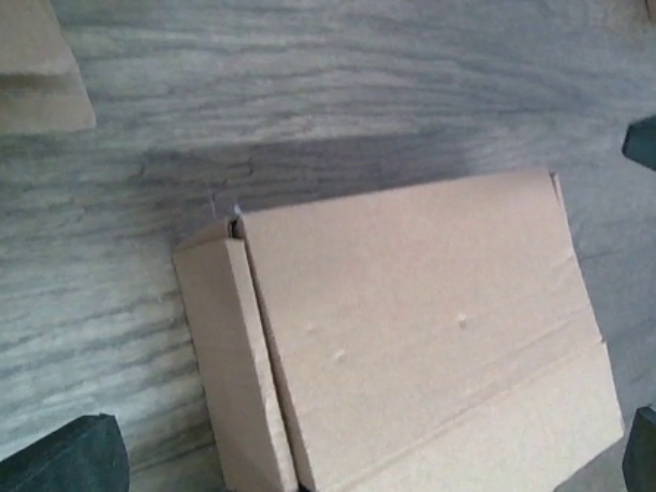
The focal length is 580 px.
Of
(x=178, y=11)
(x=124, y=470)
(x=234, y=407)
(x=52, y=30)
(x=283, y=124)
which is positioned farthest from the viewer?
(x=283, y=124)

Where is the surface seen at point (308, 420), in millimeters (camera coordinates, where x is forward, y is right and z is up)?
(178, -6, -54)

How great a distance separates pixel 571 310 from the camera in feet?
0.867

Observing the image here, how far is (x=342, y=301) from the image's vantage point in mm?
194

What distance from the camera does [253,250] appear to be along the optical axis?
7.10 inches

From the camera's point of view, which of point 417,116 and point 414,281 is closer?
point 414,281

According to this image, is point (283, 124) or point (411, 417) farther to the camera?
point (283, 124)

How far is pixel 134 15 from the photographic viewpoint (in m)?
0.224

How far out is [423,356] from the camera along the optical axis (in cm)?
20.8

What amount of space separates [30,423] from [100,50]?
0.131 metres

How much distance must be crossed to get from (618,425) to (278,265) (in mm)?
201

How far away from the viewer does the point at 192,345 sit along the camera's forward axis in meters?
0.221

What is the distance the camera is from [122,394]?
0.205m

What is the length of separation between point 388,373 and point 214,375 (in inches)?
2.41

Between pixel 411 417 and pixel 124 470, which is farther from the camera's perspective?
pixel 411 417

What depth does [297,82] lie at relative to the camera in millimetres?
263

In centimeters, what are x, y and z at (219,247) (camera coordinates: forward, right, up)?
(18.0, -3.3, 0.0)

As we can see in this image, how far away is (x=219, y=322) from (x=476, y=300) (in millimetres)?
103

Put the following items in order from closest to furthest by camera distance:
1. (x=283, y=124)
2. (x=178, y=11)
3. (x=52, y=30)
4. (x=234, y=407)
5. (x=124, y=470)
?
(x=124, y=470)
(x=52, y=30)
(x=234, y=407)
(x=178, y=11)
(x=283, y=124)

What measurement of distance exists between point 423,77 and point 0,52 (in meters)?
0.212

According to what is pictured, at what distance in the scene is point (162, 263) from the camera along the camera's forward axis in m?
0.219

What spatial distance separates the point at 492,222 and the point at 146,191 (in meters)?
0.142

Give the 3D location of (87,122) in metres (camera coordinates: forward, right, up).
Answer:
(0.194, -0.079, 0.041)
